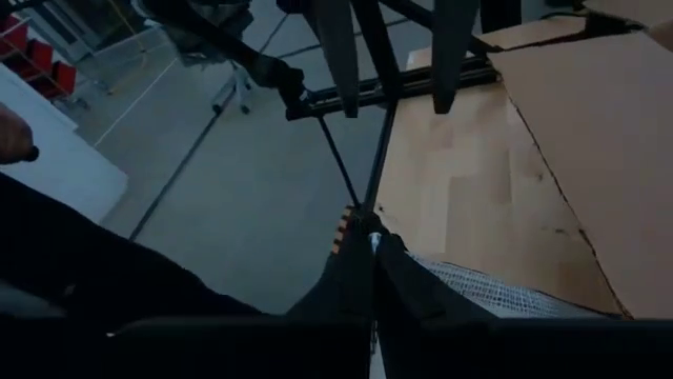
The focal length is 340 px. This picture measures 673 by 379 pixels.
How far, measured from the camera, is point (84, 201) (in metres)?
2.203

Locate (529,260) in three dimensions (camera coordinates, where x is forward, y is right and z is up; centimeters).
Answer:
(41.3, 23.1, -8.3)

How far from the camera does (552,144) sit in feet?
0.840

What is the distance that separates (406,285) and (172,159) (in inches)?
110.77

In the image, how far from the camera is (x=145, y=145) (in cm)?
292.9

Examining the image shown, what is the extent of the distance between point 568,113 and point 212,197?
209.2cm

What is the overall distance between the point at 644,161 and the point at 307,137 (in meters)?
1.970

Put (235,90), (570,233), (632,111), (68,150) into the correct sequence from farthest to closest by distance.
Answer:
(235,90) > (68,150) > (570,233) > (632,111)

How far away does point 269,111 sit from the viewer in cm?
256.3

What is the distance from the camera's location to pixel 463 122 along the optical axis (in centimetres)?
61.1

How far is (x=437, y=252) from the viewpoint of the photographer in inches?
18.48

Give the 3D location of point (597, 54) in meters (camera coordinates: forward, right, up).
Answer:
(0.325, 0.248, 0.132)

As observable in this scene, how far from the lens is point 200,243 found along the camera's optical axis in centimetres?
189.2

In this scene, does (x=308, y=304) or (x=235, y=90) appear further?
(x=235, y=90)

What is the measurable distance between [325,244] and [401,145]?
3.228 ft

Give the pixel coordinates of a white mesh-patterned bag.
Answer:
(495, 293)

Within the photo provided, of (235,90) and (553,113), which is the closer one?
(553,113)

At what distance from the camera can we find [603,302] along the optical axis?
35.6 cm
